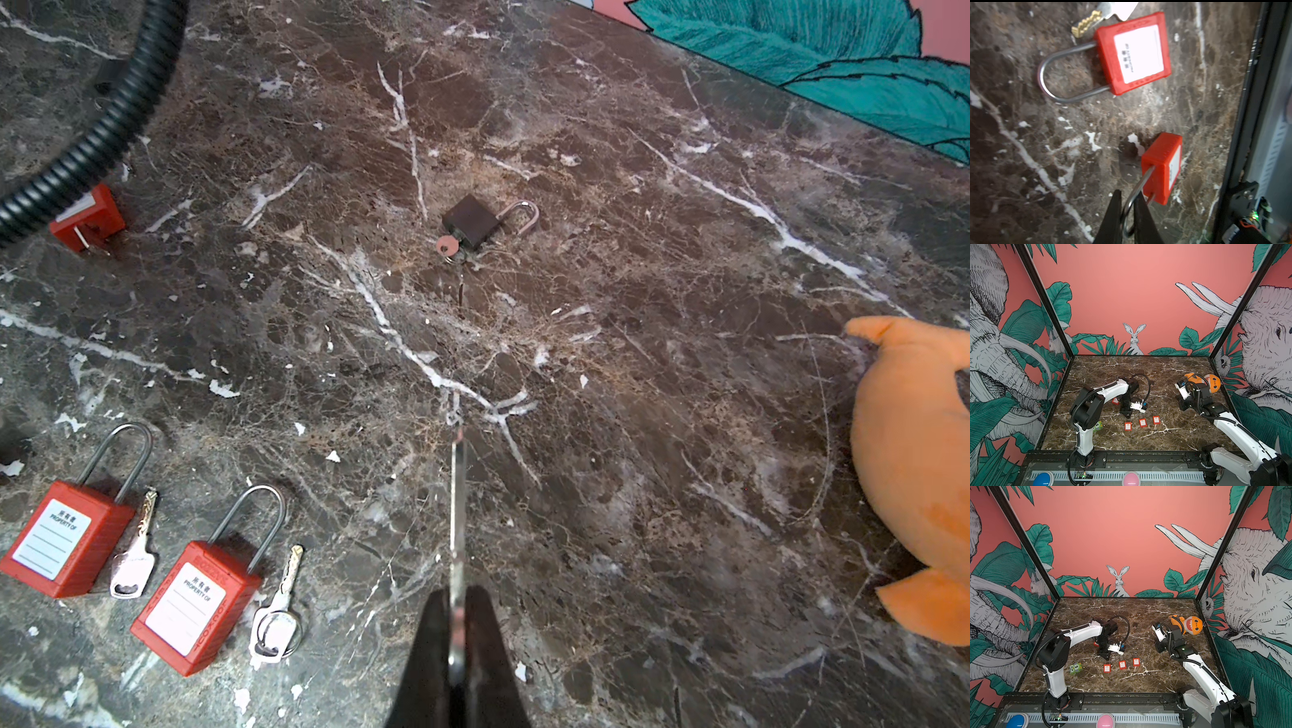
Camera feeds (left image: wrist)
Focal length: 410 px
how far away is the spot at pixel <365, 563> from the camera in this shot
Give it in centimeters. 22.3 cm
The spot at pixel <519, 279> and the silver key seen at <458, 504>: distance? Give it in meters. 0.151 m
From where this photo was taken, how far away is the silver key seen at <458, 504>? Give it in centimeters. 22.9 cm
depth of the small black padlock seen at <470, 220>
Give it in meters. 0.299 m
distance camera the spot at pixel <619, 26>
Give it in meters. 0.406 m
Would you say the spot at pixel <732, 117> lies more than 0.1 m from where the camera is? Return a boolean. true
